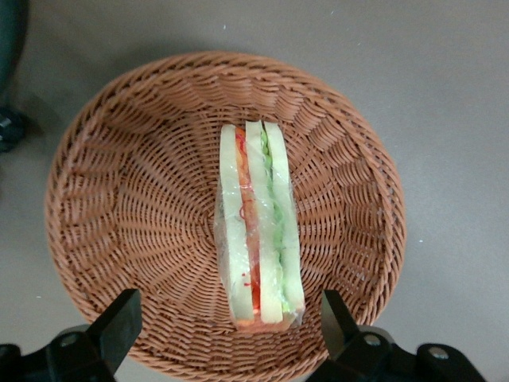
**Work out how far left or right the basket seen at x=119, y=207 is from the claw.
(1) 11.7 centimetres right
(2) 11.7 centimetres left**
(2)

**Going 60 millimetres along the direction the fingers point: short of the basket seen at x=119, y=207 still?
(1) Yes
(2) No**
(1)

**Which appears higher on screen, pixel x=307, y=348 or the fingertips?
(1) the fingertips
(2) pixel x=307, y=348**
(1)

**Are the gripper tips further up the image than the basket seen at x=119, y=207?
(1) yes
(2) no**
(2)

